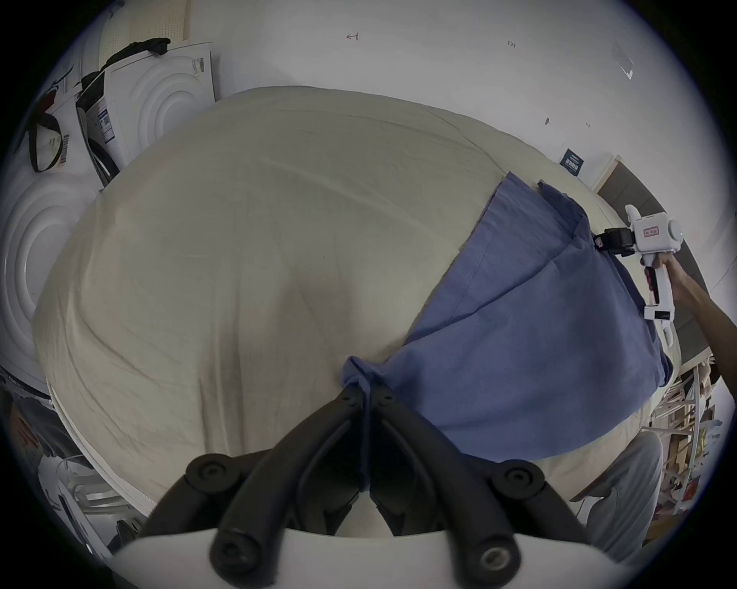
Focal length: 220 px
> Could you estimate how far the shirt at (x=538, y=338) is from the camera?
The shirt at (x=538, y=338) sits about 148 mm away.
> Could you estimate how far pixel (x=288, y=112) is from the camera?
Pixel (x=288, y=112) sits about 336 mm away.
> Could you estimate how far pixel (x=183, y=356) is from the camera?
Pixel (x=183, y=356) sits about 105 mm away.
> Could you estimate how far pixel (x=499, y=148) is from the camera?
Pixel (x=499, y=148) sits about 419 mm away.
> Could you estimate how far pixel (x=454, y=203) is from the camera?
Pixel (x=454, y=203) sits about 216 mm away.
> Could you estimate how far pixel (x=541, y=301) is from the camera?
Pixel (x=541, y=301) sits about 164 mm away.
